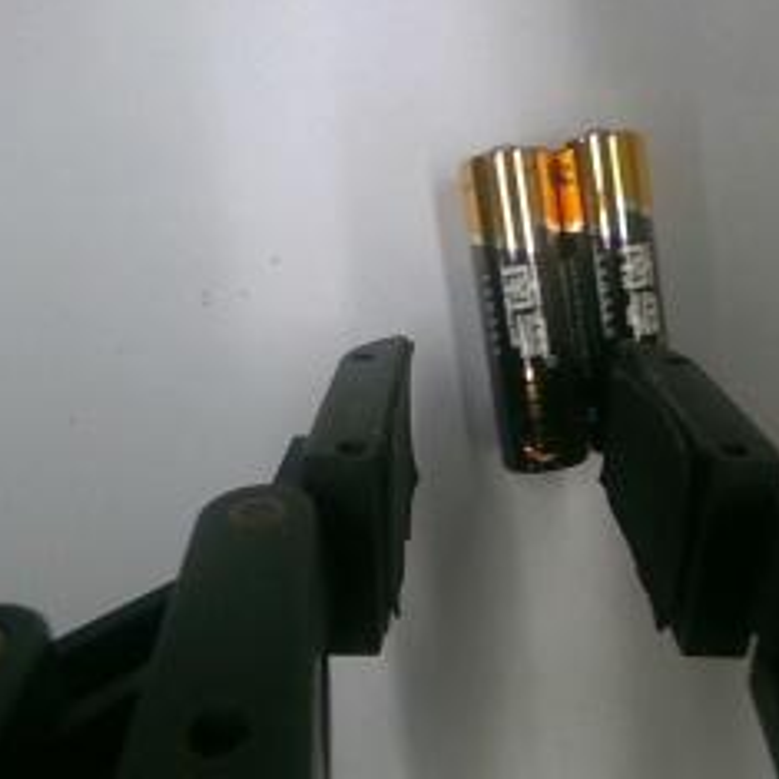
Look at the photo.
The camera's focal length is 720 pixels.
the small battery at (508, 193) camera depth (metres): 0.107
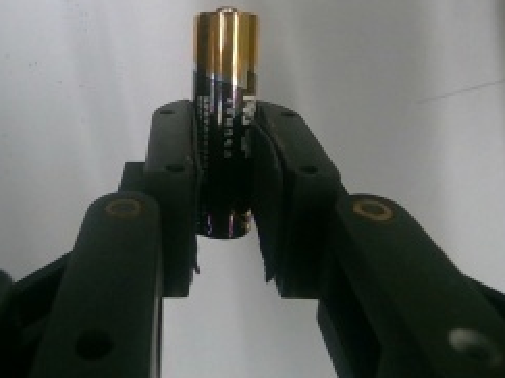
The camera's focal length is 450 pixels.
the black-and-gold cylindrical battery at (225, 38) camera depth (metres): 0.096
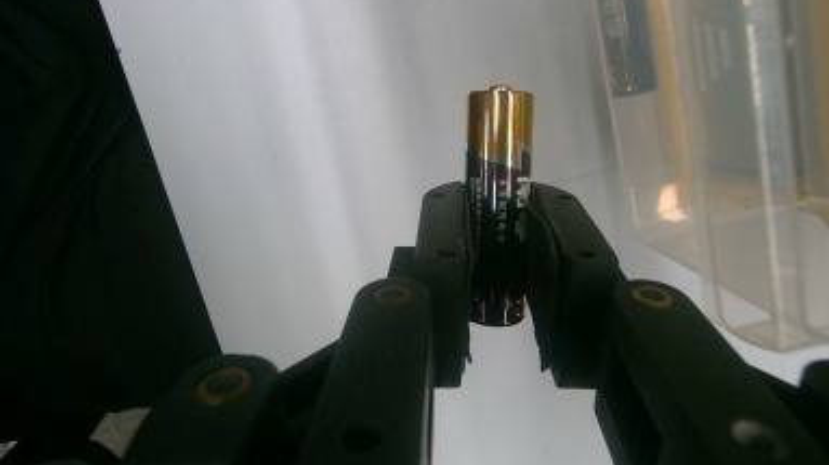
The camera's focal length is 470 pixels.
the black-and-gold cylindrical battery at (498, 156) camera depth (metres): 0.098
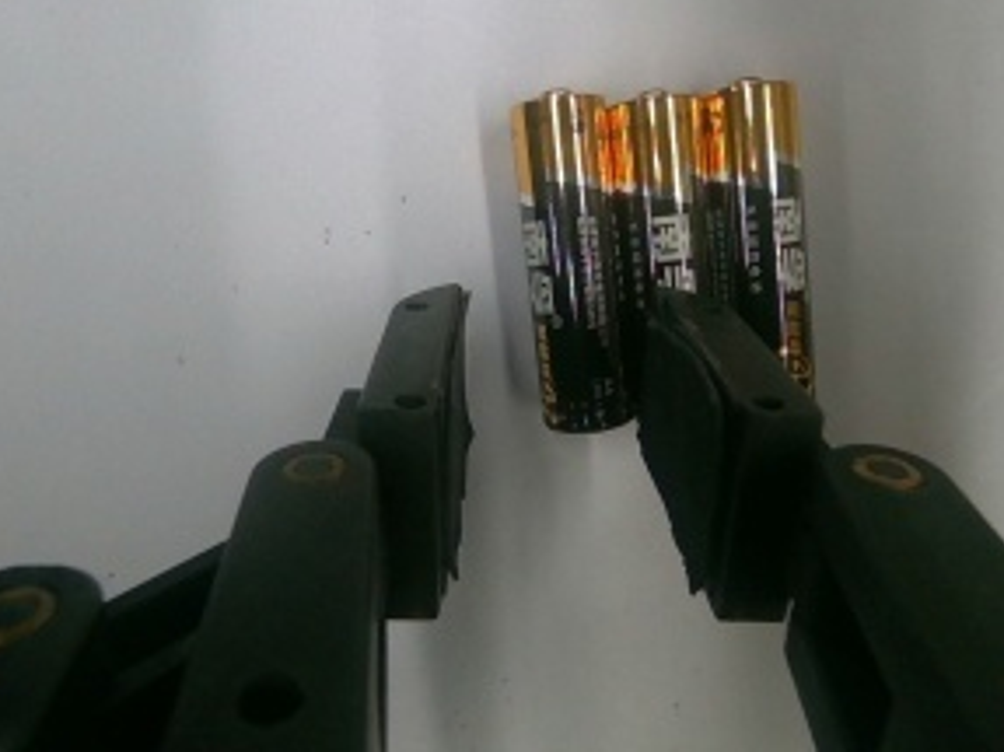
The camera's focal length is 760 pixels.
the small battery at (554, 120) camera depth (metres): 0.109
